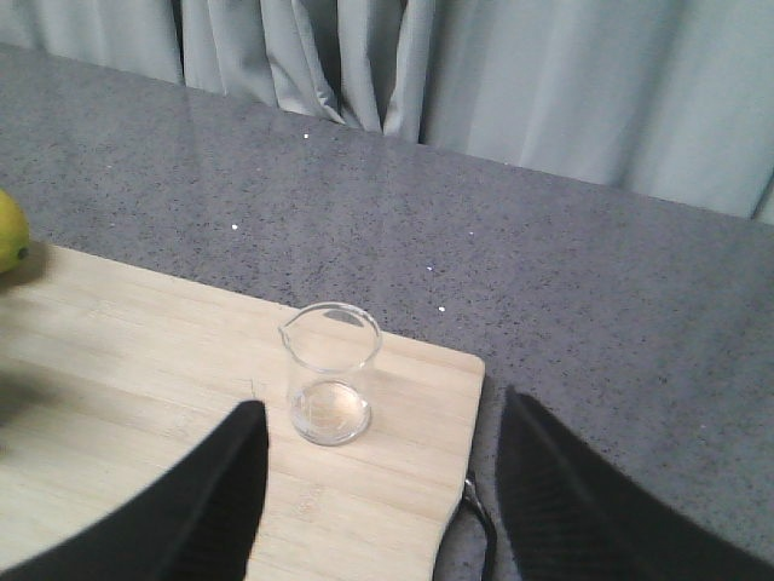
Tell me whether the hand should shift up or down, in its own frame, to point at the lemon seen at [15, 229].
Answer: Down
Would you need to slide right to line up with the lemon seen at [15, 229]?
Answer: Nope
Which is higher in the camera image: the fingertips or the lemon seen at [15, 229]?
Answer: The lemon seen at [15, 229]
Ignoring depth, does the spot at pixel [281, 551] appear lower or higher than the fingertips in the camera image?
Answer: Lower
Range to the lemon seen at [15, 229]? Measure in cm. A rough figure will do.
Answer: 36cm
